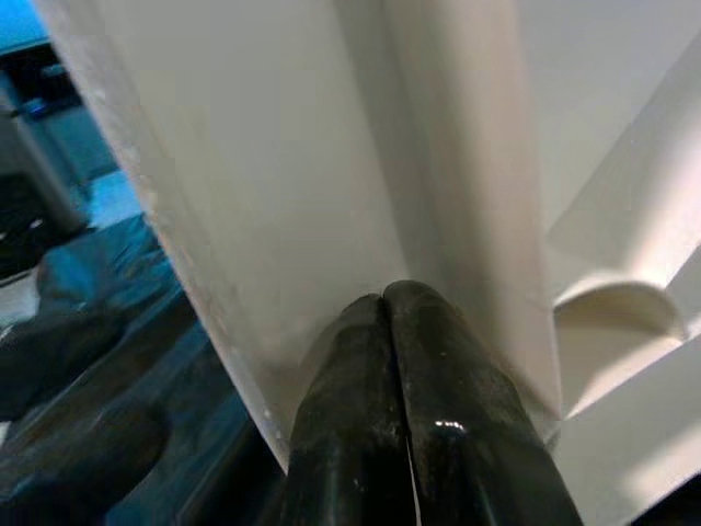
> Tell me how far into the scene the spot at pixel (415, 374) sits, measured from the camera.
2.5 inches
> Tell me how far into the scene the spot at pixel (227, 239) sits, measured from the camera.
3.5 inches
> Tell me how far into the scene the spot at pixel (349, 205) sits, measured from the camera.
3.8 inches
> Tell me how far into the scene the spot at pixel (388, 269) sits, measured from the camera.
4.0 inches
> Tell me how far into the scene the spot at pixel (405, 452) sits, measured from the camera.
2.4 inches
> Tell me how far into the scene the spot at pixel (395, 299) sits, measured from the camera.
3.2 inches
